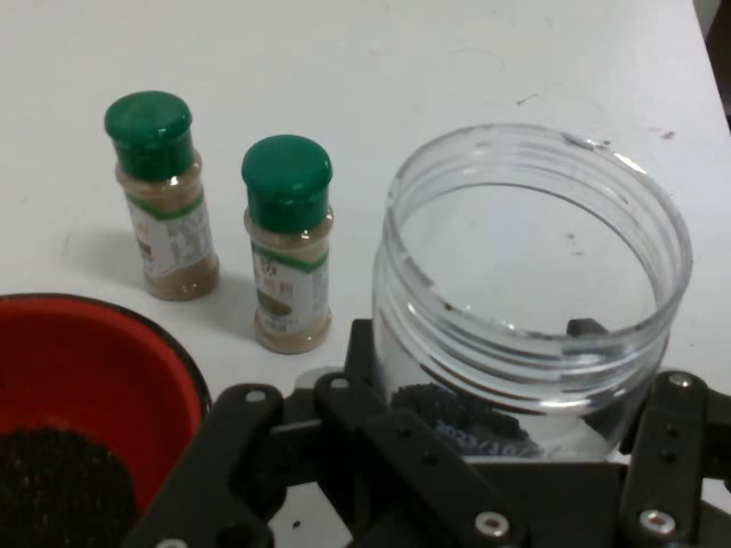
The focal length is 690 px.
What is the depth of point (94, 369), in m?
0.282
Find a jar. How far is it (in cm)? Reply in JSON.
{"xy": [158, 168], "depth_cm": 30.1}
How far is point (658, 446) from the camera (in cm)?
11.5
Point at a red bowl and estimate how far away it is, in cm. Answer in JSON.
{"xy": [89, 368], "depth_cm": 28.2}
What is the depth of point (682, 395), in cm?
13.9
